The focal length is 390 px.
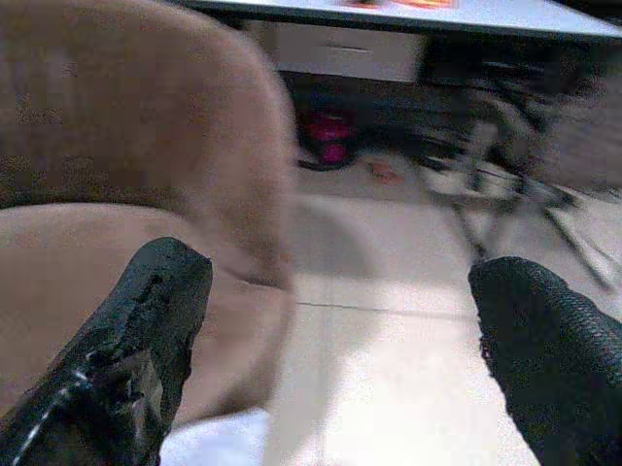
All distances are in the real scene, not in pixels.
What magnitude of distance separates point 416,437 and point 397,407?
0.069 metres

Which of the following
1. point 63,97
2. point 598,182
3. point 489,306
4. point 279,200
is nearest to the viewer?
point 489,306

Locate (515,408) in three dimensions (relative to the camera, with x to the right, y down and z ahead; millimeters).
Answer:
(44, 38, 83)

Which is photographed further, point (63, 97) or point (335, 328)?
point (335, 328)

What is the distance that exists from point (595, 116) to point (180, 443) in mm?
938

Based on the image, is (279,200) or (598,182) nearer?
(279,200)

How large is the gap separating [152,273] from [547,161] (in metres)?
1.014

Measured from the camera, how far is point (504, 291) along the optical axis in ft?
0.287

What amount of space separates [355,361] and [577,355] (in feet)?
3.009

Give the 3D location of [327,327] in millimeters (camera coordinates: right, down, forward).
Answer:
(43, 249, 1008)

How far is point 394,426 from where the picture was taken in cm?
81.9

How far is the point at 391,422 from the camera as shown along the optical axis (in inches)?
32.43

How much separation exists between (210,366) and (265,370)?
0.389 ft

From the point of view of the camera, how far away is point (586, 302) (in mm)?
72

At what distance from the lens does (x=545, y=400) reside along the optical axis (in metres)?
0.074

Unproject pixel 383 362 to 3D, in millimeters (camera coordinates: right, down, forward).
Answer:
(173, 314, 932)

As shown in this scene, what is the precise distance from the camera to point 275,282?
2.139 ft

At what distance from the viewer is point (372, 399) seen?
2.825 feet

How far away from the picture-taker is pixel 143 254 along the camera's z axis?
86 mm

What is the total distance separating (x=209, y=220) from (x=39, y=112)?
1.232 feet

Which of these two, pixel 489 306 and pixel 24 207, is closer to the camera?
pixel 489 306

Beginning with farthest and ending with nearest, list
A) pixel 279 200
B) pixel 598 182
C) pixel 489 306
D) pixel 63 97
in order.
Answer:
pixel 598 182, pixel 63 97, pixel 279 200, pixel 489 306

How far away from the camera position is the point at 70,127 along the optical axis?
70.1cm
